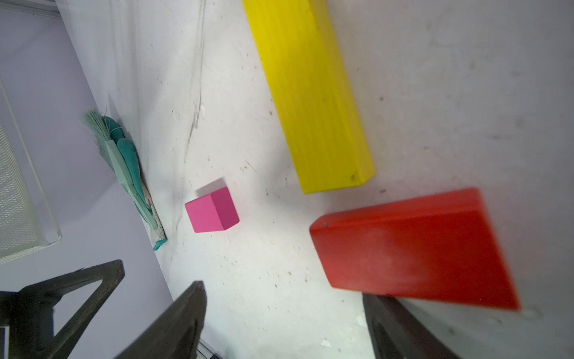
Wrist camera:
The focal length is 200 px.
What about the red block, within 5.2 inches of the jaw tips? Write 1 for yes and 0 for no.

1

